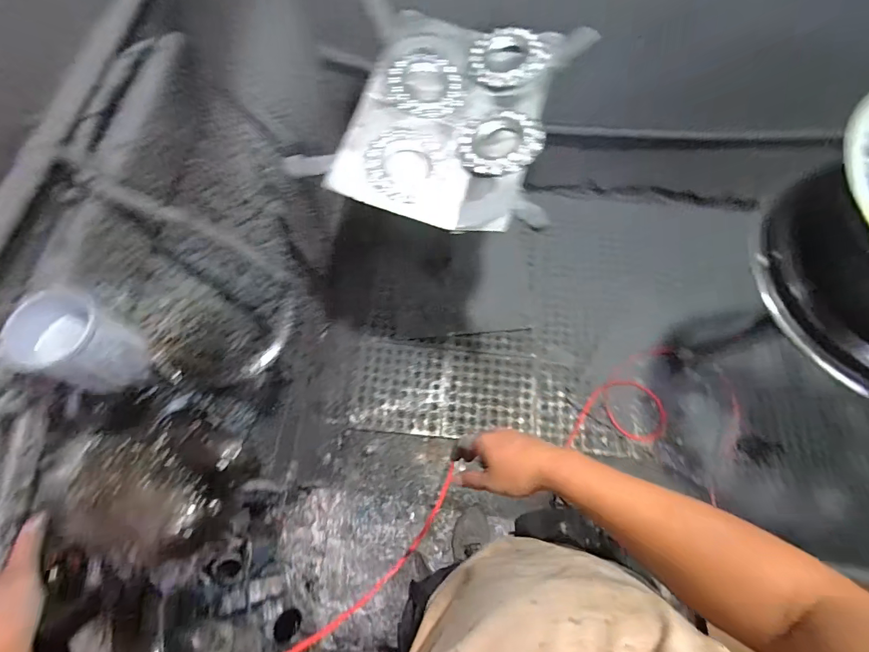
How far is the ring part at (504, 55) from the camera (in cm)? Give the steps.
Opposite edges: (468, 58), (551, 58)
Physical size ≈ 18.5 cm
Size in pixels = 551 - 468 = 83 px
Focal length ≈ 420 px
Distance from the camera = focal length · physical size / size in pixels = 420 · 18.5 / 83 = 93.6 cm
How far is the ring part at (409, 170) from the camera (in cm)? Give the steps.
Opposite edges: (419, 131), (381, 193)
Physical size ≈ 14.7 cm
Size in pixels = √((419 - 381)² + (193 - 131)²) = 73 px
Distance from the camera = focal length · physical size / size in pixels = 420 · 14.7 / 73 = 84.6 cm
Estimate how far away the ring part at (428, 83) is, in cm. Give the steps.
Opposite edges: (384, 85), (462, 85)
Physical size ≈ 17.1 cm
Size in pixels = 462 - 384 = 78 px
Distance from the camera = focal length · physical size / size in pixels = 420 · 17.1 / 78 = 92.1 cm
